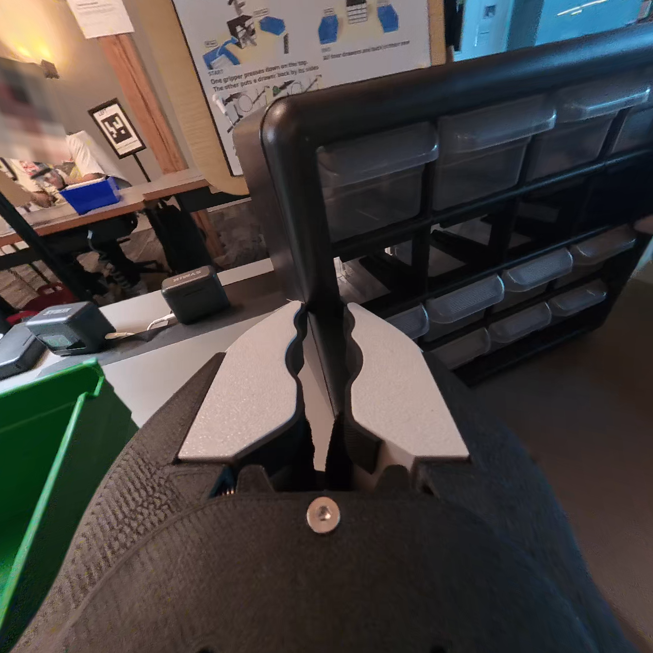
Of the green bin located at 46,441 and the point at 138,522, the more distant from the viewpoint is the green bin located at 46,441.
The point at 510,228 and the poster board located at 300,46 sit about 32.7 cm from each other.
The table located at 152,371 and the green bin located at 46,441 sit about 13.5 cm from each other.
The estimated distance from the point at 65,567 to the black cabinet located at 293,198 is 11.1 cm.
